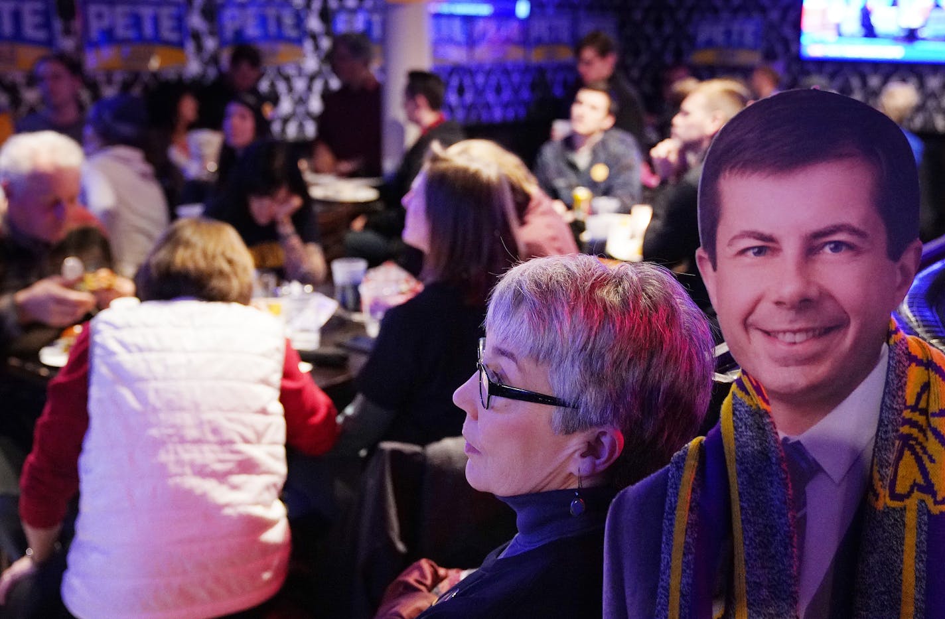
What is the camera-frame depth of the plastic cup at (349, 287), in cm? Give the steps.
Edge pixels: (349, 257), (349, 311)
True span parallel to the image plane ≈ 18.8 cm
Span in pixels = 311 - 257 = 54 px
Focal length ≈ 910 px
Distance = focal length * true span / span in pixels = 910 * 18.8 / 54 = 316.8 cm
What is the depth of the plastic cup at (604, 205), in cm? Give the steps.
Edge pixels: (591, 205), (621, 204)
True span parallel to the image plane ≈ 14.6 cm
Span in pixels = sqrt((621 - 591)^2 + (205 - 204)^2) = 30 px
Distance = focal length * true span / span in pixels = 910 * 14.6 / 30 = 442.9 cm
